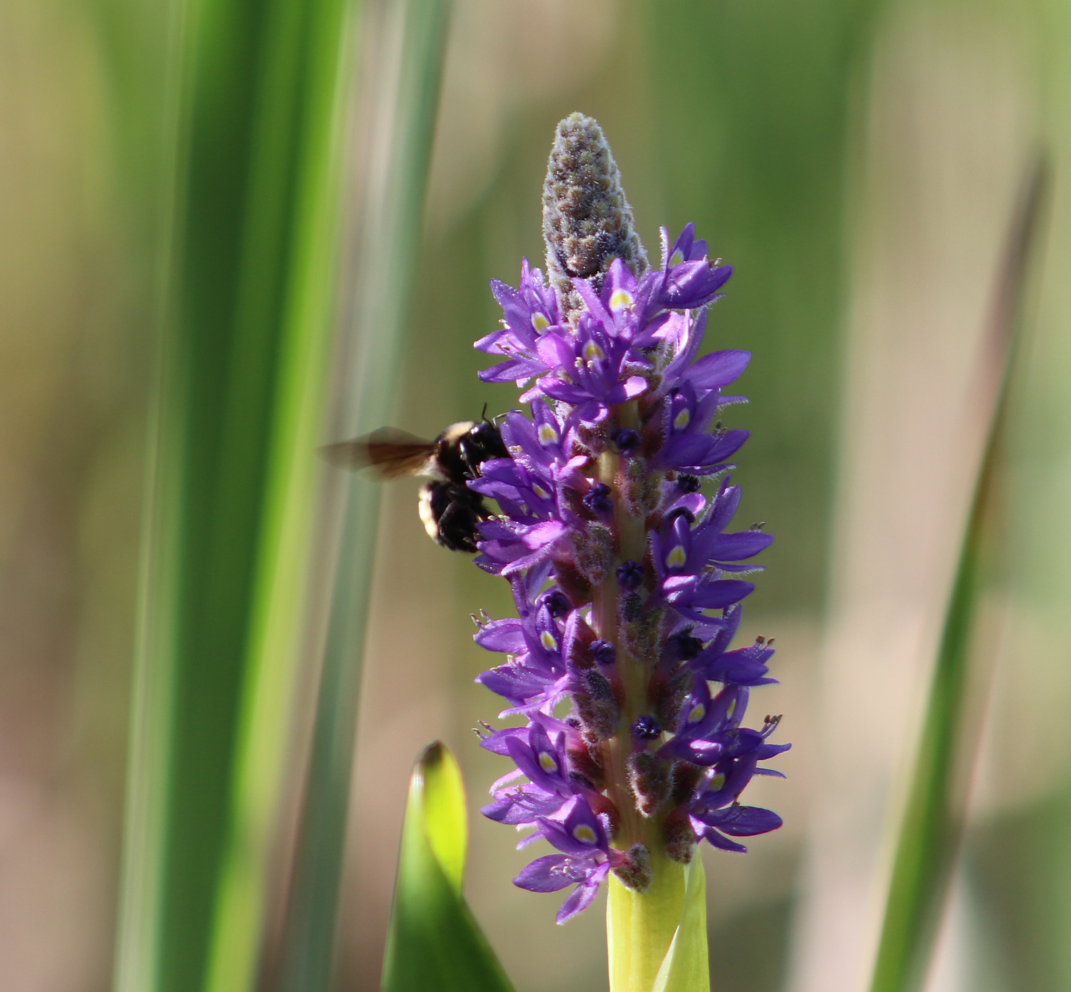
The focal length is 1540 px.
Operator: What would the bee seen at (440, 470) measure tip to tip? Reply in plain English.
Robot: 21 mm or so.
Operator: how long the fuzzy gray bud spike seen at (586, 212) in real life
Reply in plain English.
Robot: 19 mm.
Operator: Estimate the distance from the camera to the fuzzy gray bud spike seen at (586, 212). Reply in plain English.
Robot: Maybe 144 mm.
